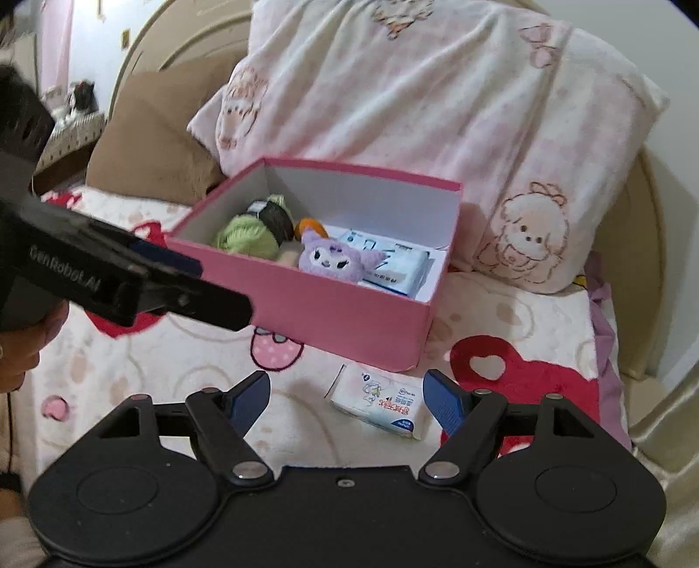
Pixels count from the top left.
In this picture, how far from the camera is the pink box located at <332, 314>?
Around 0.282 m.
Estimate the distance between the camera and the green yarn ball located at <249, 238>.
About 0.360 m from the camera.
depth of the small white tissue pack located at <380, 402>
It's about 0.270 m away.
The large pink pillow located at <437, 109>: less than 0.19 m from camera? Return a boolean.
False
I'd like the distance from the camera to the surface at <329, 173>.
Depth: 0.409 m.
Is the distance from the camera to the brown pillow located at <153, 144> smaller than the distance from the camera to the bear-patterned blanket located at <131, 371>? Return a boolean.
False
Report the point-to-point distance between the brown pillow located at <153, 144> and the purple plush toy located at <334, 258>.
Looks like 0.513 m.
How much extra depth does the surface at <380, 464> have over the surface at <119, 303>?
The surface at <380, 464> sits 0.154 m further back.
